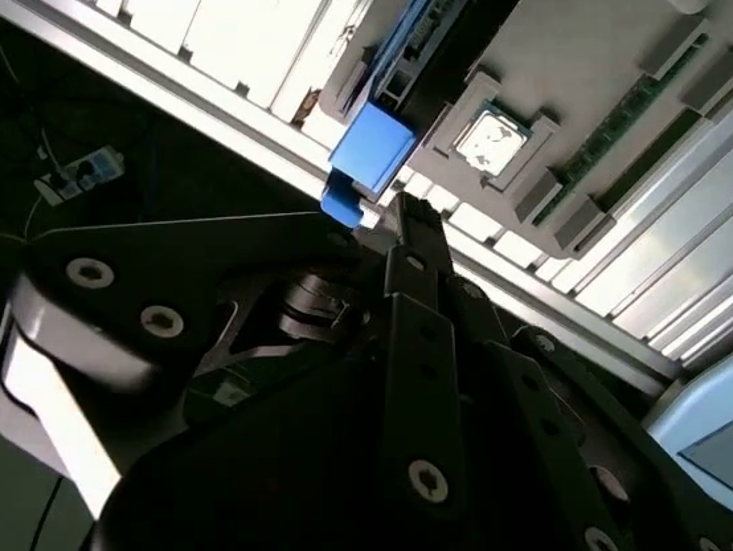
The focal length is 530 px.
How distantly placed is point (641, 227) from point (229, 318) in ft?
1.135

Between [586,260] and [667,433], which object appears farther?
[667,433]

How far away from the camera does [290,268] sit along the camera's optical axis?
0.345ft

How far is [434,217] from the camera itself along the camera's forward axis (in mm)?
162

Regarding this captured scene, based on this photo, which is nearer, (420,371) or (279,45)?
(420,371)

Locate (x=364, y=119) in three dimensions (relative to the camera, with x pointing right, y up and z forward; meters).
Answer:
(-0.001, 0.053, 0.176)

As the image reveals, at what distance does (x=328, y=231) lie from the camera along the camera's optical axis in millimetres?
120

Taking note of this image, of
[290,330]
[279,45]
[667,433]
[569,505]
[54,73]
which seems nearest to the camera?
[569,505]

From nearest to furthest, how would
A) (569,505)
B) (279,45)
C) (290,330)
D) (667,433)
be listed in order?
(569,505) → (290,330) → (279,45) → (667,433)

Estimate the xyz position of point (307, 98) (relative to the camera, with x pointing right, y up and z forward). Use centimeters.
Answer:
(-3.8, 11.3, 33.2)

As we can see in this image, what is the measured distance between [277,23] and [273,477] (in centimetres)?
30.0

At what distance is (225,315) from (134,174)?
1294mm

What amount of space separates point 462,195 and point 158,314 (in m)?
0.297

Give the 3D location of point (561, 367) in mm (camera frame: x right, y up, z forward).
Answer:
(44, -21, 117)

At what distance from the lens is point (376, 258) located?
12.9cm

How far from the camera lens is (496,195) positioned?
34.4 centimetres

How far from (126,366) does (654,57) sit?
1.062 ft

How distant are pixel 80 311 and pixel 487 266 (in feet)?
1.141

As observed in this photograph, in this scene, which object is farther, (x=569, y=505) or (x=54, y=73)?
(x=54, y=73)

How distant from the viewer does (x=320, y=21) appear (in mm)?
304

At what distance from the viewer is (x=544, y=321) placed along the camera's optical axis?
0.410 metres

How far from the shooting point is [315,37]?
0.309m

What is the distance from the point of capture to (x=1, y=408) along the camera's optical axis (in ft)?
0.289
